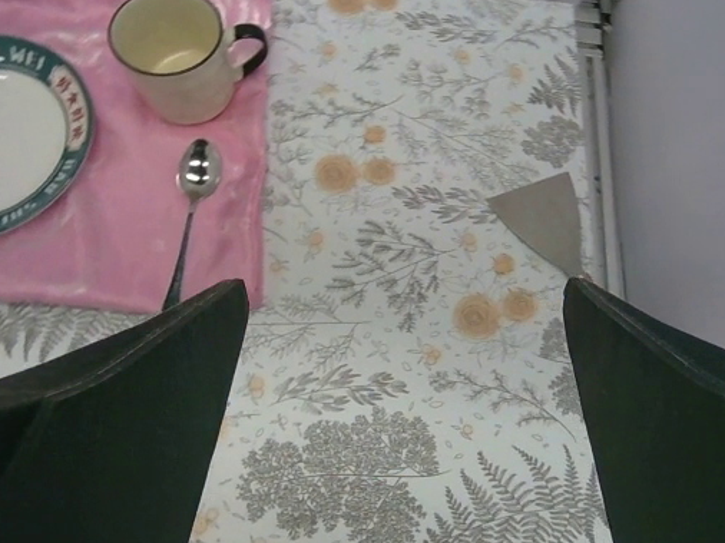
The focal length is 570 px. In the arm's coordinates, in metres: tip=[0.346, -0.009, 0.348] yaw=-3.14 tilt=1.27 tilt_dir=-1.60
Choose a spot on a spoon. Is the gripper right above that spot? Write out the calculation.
Spoon: at (199, 166)
Where the gripper would land: (362, 400)
Offset right in the image ≈ -0.150 m
Offset up in the image ≈ 0.189 m
Image right, in the arm's axes = (cos(yaw), sin(yaw)) = (cos(-3.14), sin(-3.14)) = (-1.000, -0.002)
Image up, in the arm's axes = (-sin(yaw), cos(yaw)) = (0.002, -1.000)
Move = offset right · image right + offset up · image up = -0.150 · (-1.000, -0.002) + 0.189 · (0.002, -1.000) = (0.150, -0.189) m
Target = tip + move = (0.346, -0.009) + (0.150, -0.189) = (0.496, -0.198) m
Distance to move = √(0.150² + (-0.189)²) = 0.241 m
Lined up (within 0.02 m)? 0.241 ≥ 0.02, so no
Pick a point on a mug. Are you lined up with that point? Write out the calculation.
Mug: at (168, 35)
Where the gripper would land: (362, 400)
Offset right in the image ≈ -0.179 m
Offset up in the image ≈ 0.285 m
Image right, in the arm's axes = (cos(yaw), sin(yaw)) = (cos(-3.14), sin(-3.14)) = (-1.000, -0.002)
Image up, in the arm's axes = (-sin(yaw), cos(yaw)) = (0.002, -1.000)
Move = offset right · image right + offset up · image up = -0.179 · (-1.000, -0.002) + 0.285 · (0.002, -1.000) = (0.180, -0.285) m
Target = tip + move = (0.346, -0.009) + (0.180, -0.285) = (0.526, -0.294) m
Distance to move = √(0.180² + (-0.285)²) = 0.337 m
Lined up (within 0.02 m)? 0.337 ≥ 0.02, so no
